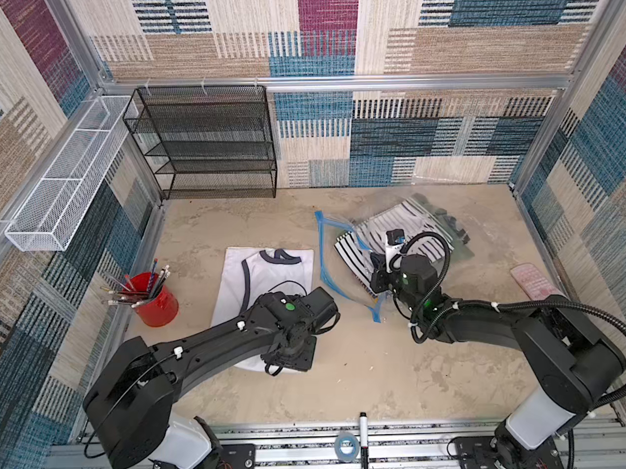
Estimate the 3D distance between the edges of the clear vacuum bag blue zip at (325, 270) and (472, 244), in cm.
43.1
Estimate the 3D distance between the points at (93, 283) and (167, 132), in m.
0.462
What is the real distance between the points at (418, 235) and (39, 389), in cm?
81.8
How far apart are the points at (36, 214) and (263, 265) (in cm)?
50.6
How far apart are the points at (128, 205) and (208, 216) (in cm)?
22.6
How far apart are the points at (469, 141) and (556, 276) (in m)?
0.464
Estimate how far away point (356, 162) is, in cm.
119.1
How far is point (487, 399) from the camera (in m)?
0.826
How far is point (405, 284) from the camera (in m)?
0.730
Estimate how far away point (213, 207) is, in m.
1.195
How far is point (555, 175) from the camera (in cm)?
107.8
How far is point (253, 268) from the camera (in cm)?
103.0
